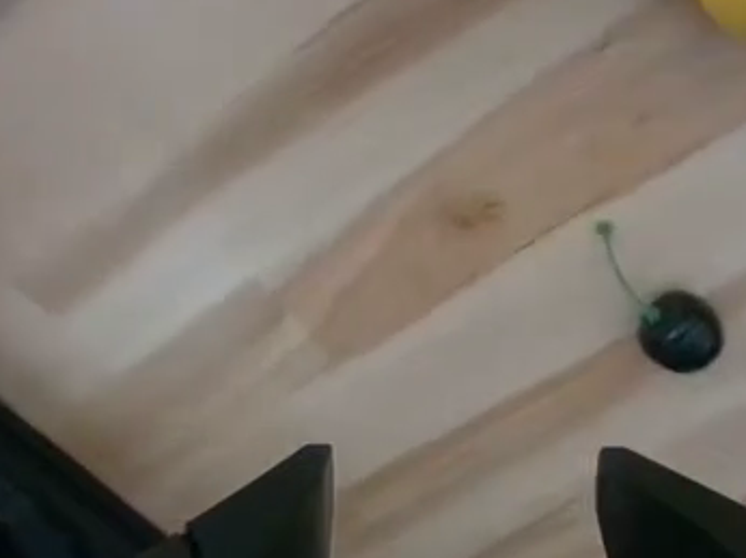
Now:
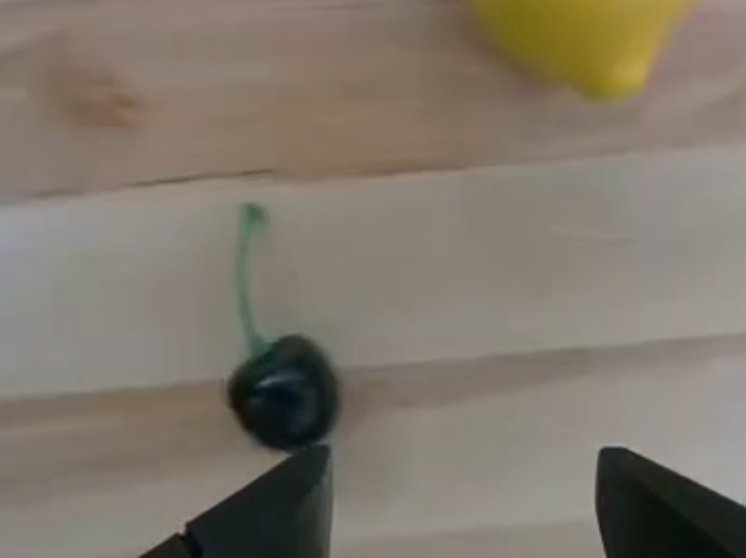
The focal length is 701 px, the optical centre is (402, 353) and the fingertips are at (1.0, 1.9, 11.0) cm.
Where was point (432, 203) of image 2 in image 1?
[730, 156]
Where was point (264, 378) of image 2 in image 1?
[669, 333]
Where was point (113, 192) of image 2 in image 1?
[508, 260]
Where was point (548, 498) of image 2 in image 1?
out of view
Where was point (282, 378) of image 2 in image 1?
[682, 328]
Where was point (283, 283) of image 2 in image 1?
[644, 261]
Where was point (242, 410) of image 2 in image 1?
[658, 357]
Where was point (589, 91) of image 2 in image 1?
out of view
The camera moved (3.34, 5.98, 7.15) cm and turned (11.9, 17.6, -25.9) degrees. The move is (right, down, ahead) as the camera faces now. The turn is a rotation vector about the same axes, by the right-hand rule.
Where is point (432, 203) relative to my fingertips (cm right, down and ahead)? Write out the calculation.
Match in image 1: (730, 156)
Lens distortion: small
Corrected for the turn = (730, 156) rotated by (-11.9, -17.6, 25.9) degrees = (512, 413)
Parallax in y = 413 − 203 = 210 px
Pixels from centre = 413 − 353 = 60 px
Depth = (focal length × move down − pixels from centre × move ahead) ÷ parallax = (701 × 5.98 − 60 × 7.15) ÷ 210 = (4191.98 − 429) ÷ 210 = 3762.98 ÷ 210 = 17.9 cm
Right of the camera = (x − centre x) × depth ÷ focal length = (432 − 402) × 17.9 ÷ 701 = 0.8 cm
Down from the camera = (y − centre y) × depth ÷ focal length = (203 − 353) × 17.9 ÷ 701 = -3.8 cm
From the fingertips = (right, down, depth) − fingertips = (0.8, -3.8, 17.9) − (1.0, 1.9, 11.0) = (-0.2, -5.7, 6.9) cm
Between the fingers? no
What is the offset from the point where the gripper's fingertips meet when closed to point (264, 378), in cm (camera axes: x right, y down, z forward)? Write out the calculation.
Match in image 1: (669, 333)
Lens distortion: small
Corrected for the turn = (669, 333) rotated by (-11.9, -17.6, 25.9) degrees = (403, 541)
Parallax in y = 541 − 378 = 163 px
Pixels from centre = 541 − 353 = 188 px
Depth = (focal length × move down − pixels from centre × move ahead) ÷ parallax = (701 × 5.98 − 188 × 7.15) ÷ 163 = (4191.98 − 1344.2) ÷ 163 = 2847.78 ÷ 163 = 17.5 cm
Right of the camera = (x − centre x) × depth ÷ focal length = (264 − 402) × 17.5 ÷ 701 = -3.4 cm
Down from the camera = (y − centre y) × depth ÷ focal length = (378 − 353) × 17.5 ÷ 701 = 0.6 cm
From the fingertips = (right, down, depth) − fingertips = (-3.4, 0.6, 17.5) − (1.0, 1.9, 11.0) = (-4.4, -1.3, 6.5) cm
Between the fingers? no
